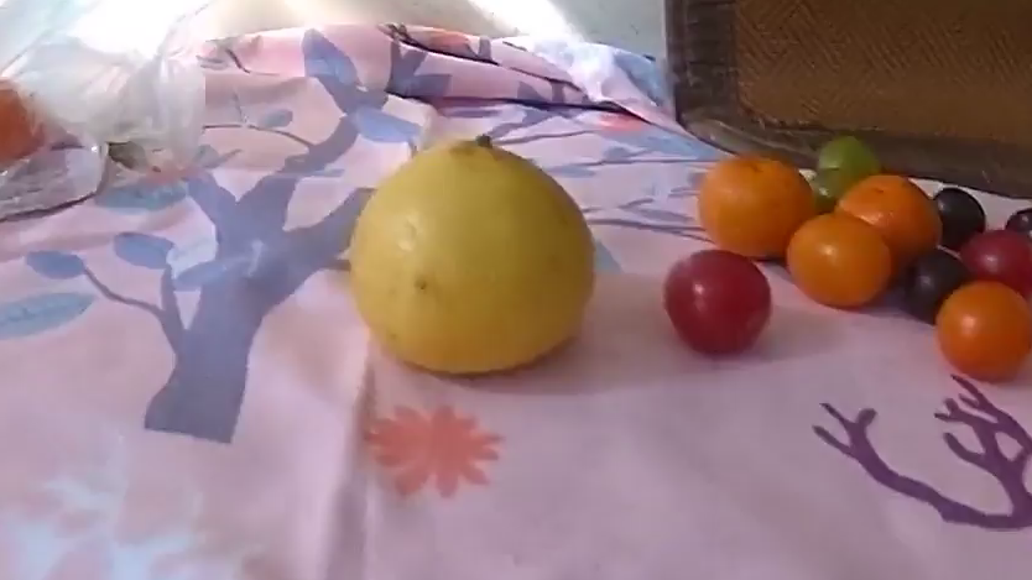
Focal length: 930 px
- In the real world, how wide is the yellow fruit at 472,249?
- 6.2 centimetres.
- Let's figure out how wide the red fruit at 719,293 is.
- 3.1 centimetres.
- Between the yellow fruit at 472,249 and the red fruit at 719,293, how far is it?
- 7.4 centimetres.
